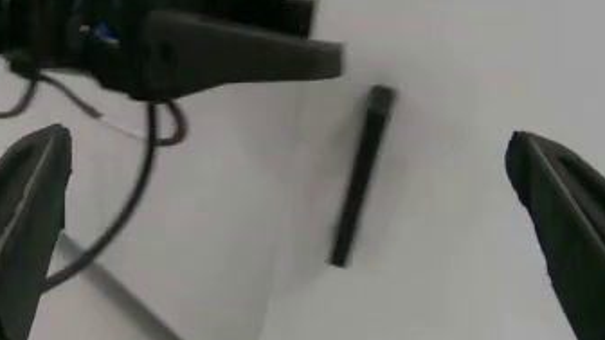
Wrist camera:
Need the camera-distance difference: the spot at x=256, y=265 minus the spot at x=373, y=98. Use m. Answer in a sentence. The spot at x=256, y=265 is more remote from the camera than the spot at x=373, y=98 by 0.361 m.
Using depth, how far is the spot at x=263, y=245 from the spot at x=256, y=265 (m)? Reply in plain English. Straight-line distance, the spot at x=263, y=245 to the spot at x=256, y=265: 0.033 m.
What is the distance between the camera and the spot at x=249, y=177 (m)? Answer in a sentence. The distance from the camera to the spot at x=249, y=177 comes out to 0.607 m.
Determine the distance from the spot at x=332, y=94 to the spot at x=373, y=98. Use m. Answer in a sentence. Measured in 3D, the distance from the spot at x=332, y=94 to the spot at x=373, y=98 is 0.024 m.
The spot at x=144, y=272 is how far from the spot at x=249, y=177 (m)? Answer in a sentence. The distance separating the spot at x=249, y=177 and the spot at x=144, y=272 is roughly 0.328 m.
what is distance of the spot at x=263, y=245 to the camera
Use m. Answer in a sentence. Looking through the camera, the spot at x=263, y=245 is about 0.638 m away.
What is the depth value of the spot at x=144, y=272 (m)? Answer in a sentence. From where the picture was taken, the spot at x=144, y=272 is about 0.846 m away.
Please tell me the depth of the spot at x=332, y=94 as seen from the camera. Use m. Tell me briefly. The depth of the spot at x=332, y=94 is 0.310 m.
